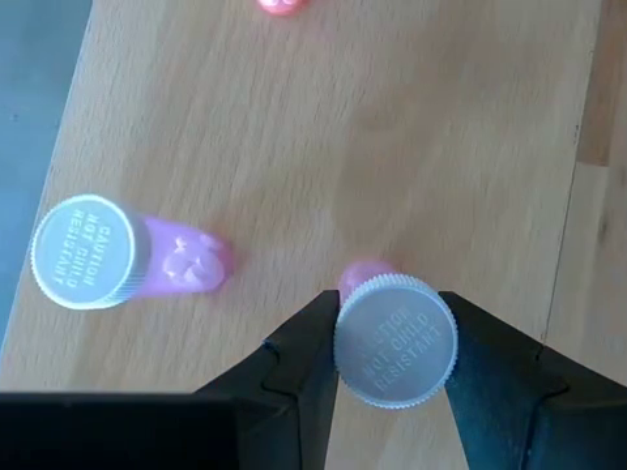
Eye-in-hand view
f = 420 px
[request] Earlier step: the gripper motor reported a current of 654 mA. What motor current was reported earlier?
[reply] The gripper motor reported a current of 654 mA.
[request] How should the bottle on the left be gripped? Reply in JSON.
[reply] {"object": "left bottle", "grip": "close the jaws around the sides of the cap", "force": "gentle but firm", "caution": "avoid knocking the other bottle"}
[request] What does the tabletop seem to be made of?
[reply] It seems to be made of light-coloured wood.
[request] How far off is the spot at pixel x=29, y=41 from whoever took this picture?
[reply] 1363 mm
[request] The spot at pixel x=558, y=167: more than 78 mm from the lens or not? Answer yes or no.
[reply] yes
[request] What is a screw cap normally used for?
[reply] It is used to close a bottle and keep its contents inside.
